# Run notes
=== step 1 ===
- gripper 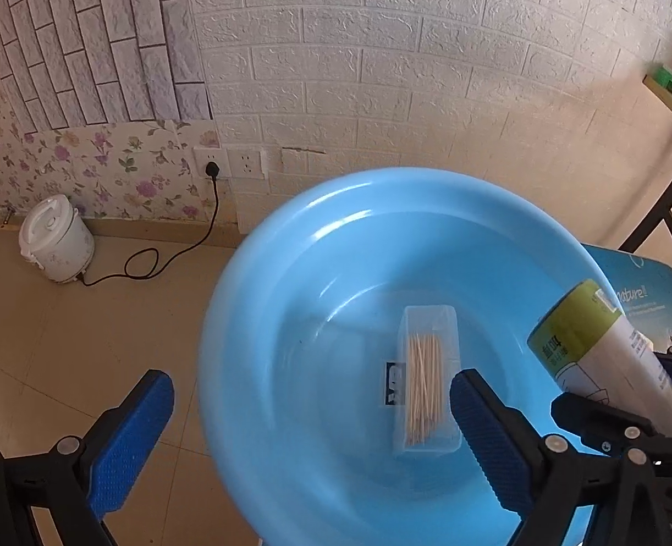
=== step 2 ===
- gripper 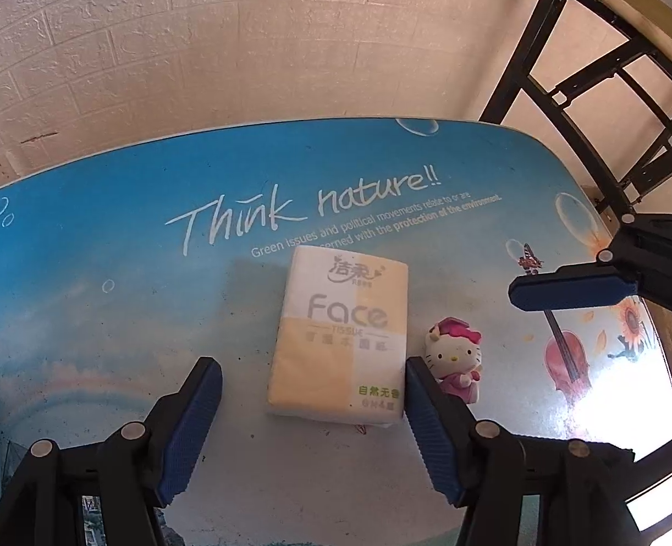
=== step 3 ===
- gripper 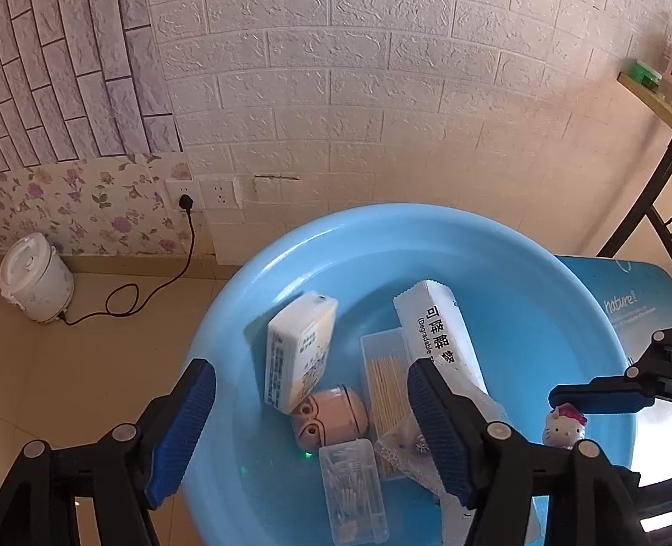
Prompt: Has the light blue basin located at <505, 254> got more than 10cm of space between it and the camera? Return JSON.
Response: {"result": true}

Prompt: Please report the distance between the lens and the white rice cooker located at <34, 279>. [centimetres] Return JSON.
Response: {"result_cm": 67.6}

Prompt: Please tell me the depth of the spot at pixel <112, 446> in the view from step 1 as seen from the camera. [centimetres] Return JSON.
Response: {"result_cm": 6.1}

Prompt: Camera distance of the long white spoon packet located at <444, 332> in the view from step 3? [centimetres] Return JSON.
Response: {"result_cm": 19.8}

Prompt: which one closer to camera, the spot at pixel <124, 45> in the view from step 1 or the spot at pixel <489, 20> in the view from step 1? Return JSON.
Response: {"result": "spot at pixel <489, 20> in the view from step 1"}

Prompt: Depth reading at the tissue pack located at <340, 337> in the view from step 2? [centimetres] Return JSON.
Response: {"result_cm": 11.4}

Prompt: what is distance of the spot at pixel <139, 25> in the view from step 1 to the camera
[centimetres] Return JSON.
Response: {"result_cm": 46.4}

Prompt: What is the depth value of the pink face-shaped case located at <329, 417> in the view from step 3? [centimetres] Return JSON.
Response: {"result_cm": 19.4}

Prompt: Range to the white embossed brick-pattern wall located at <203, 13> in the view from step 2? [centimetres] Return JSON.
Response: {"result_cm": 35.3}

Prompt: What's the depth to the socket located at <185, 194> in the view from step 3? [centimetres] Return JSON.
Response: {"result_cm": 70.7}

